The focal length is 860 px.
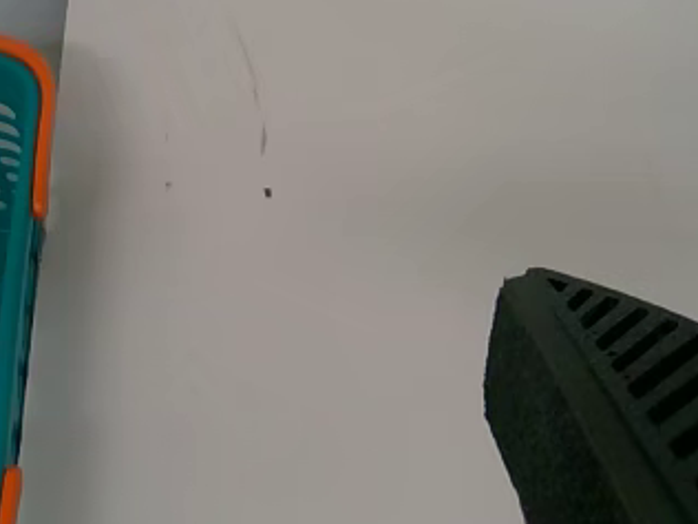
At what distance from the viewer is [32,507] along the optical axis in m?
0.411

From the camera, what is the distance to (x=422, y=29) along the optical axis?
0.562 meters

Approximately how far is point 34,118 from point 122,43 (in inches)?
4.83

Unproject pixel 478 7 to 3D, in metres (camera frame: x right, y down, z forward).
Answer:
(0.084, -0.167, 0.574)

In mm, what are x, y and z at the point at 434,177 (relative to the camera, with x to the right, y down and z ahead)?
(48, -50, 515)

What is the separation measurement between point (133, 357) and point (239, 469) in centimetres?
8.1

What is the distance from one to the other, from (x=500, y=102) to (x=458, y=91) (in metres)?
0.026

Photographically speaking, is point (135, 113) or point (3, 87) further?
point (135, 113)

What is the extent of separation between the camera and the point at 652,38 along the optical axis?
57.8cm

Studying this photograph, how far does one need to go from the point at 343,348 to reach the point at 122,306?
12.1cm

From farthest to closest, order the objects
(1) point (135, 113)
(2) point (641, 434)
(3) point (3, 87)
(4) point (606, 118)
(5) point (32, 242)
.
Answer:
(4) point (606, 118)
(1) point (135, 113)
(3) point (3, 87)
(5) point (32, 242)
(2) point (641, 434)

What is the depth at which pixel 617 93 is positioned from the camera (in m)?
0.556

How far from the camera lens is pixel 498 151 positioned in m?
0.528

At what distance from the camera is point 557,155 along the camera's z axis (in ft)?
1.742

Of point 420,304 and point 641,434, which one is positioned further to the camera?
point 420,304

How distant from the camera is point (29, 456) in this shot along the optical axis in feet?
1.381

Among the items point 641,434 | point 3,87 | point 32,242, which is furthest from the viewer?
point 3,87

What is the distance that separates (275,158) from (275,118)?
0.029 m

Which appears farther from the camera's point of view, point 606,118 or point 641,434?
point 606,118

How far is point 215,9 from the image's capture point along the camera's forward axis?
0.551 meters

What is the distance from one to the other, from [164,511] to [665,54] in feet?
1.367

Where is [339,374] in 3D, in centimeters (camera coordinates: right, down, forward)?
(-0.6, 5.8, 45.8)

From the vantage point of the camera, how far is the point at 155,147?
0.504 meters
